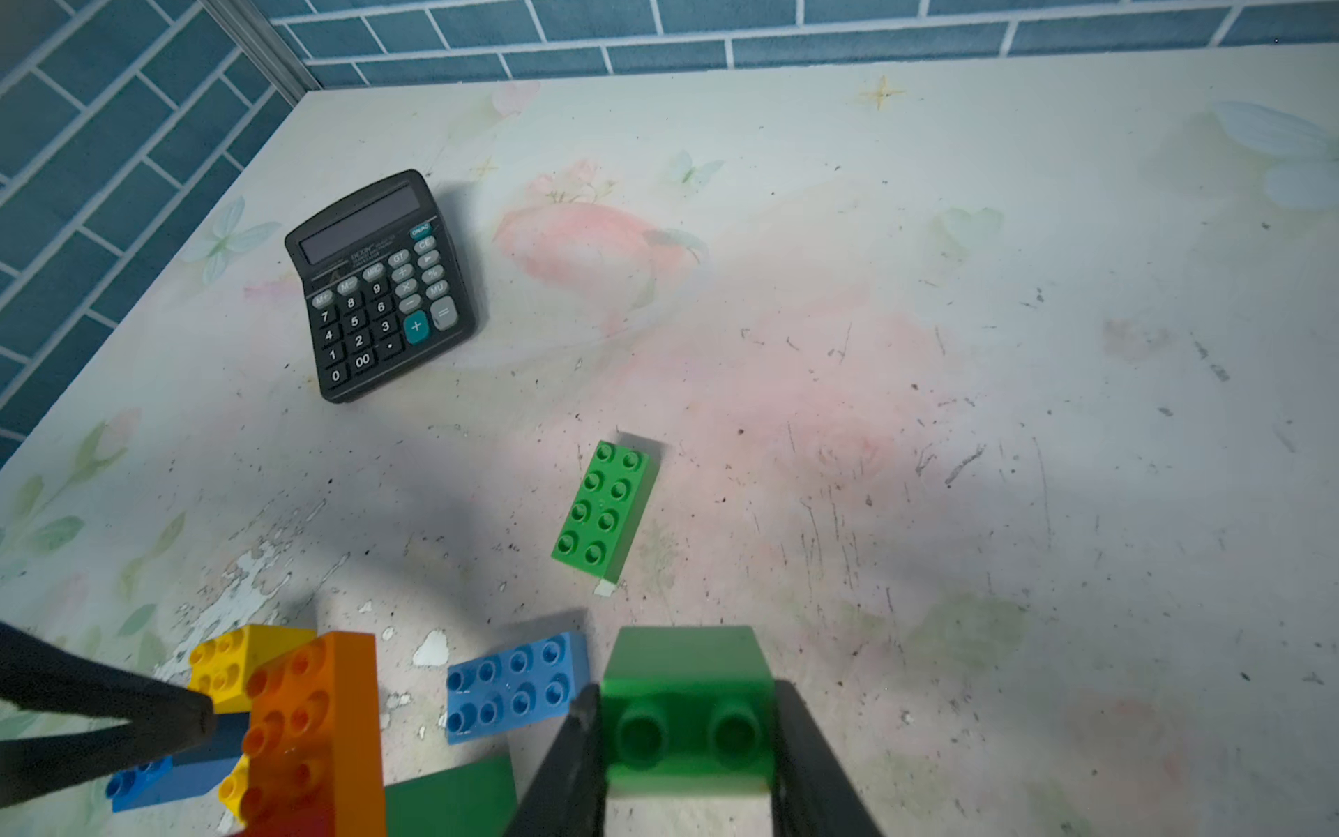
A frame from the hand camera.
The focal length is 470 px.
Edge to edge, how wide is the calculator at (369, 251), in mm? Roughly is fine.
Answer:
approximately 126 mm
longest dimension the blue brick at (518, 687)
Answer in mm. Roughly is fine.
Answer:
approximately 67 mm
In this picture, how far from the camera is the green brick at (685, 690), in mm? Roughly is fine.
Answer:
approximately 85 mm
